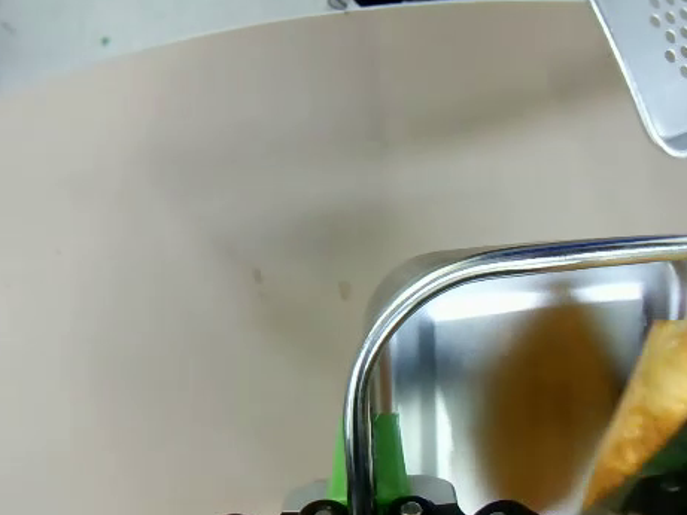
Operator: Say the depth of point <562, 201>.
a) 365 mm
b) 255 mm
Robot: a) 365 mm
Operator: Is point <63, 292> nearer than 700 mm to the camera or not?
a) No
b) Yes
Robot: b) Yes
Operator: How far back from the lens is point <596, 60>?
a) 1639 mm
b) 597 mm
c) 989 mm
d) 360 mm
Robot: d) 360 mm
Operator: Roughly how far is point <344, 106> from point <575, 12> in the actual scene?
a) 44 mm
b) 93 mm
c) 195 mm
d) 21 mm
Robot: c) 195 mm
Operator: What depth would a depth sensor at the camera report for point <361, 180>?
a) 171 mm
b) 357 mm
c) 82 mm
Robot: b) 357 mm
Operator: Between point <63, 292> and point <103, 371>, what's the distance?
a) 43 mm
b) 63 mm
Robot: b) 63 mm
